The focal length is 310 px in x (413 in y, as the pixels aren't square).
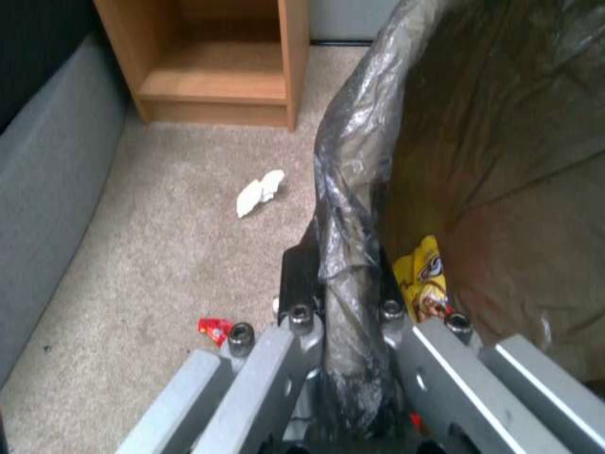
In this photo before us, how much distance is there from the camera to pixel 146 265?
0.61 meters

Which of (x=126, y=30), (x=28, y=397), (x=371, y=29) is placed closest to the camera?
(x=28, y=397)

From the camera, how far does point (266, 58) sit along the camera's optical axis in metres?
0.83

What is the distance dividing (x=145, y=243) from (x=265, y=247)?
25.2cm

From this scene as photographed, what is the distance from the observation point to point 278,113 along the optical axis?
0.77 meters

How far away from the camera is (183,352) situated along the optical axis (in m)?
0.52

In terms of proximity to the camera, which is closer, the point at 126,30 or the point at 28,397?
the point at 28,397

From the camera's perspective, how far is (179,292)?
0.57 metres

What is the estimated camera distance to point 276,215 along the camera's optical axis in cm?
65.4

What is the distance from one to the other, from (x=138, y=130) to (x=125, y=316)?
425mm

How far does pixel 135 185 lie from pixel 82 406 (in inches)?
15.00

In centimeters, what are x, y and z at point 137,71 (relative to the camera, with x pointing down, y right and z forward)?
(-29.9, -41.6, 77.1)

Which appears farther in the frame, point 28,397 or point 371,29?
point 371,29

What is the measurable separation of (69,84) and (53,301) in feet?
0.99

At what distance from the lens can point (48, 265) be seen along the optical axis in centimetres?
52.7

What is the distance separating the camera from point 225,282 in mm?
582

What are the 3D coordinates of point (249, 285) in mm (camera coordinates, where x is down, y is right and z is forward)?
(79, -97, 575)

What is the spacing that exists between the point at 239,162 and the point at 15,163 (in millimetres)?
404

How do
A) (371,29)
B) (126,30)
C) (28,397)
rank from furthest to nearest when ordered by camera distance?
(371,29), (126,30), (28,397)

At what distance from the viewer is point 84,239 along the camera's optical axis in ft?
2.10

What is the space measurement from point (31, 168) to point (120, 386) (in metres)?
0.29

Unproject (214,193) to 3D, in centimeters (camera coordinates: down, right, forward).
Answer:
(-6.1, -19.7, 69.6)
